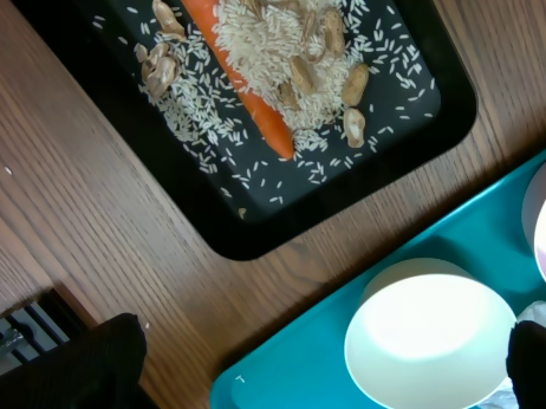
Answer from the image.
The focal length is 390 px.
The orange carrot @ (239, 82) sits, compared with the shallow black rectangular tray @ (422, 127), to the left in the photo.
In image terms, the vertical direction the beige rice-like food scraps @ (291, 33) must move to reach the shallow black rectangular tray @ (422, 127) is down.
Carrying the shallow black rectangular tray @ (422, 127) to the beige rice-like food scraps @ (291, 33) means a horizontal move to the left in the frame.
